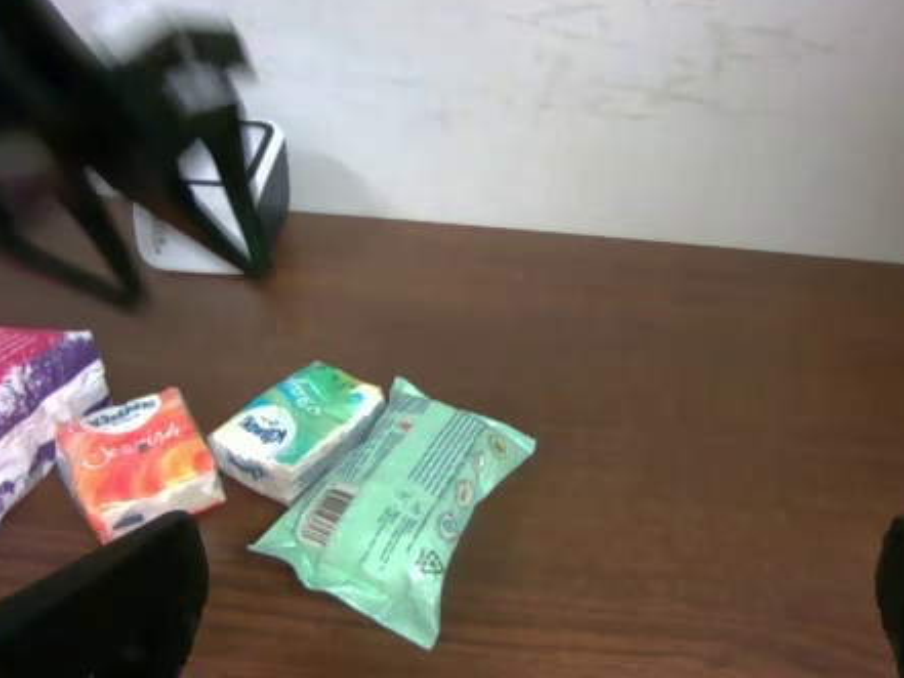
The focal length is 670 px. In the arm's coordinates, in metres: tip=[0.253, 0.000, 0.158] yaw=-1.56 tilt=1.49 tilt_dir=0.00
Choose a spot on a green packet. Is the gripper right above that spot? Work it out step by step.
Green packet: pixel (363, 537)
Going straight down, the gripper lands: below the image
Error right in the image ≈ -0.058 m
Error up in the image ≈ 0.118 m
Image right, in the arm's axes = (cos(yaw), sin(yaw)) = (cos(-1.56), sin(-1.56)) = (0.011, -1.000)
Image up, in the arm's axes = (-sin(yaw), cos(yaw)) = (1.000, 0.011)
Move = error right * image right + error up * image up = -0.058 * (0.011, -1.000) + 0.118 * (1.000, 0.011) = (0.117, 0.059) m
Target = tip + move = (0.253, 0.000) + (0.117, 0.059) = (0.370, 0.059) m
Length of the move = sqrt(0.117^2 + 0.059^2) = 0.131 m
Lined up (within 0.02 m)? 0.131 >= 0.02, so no
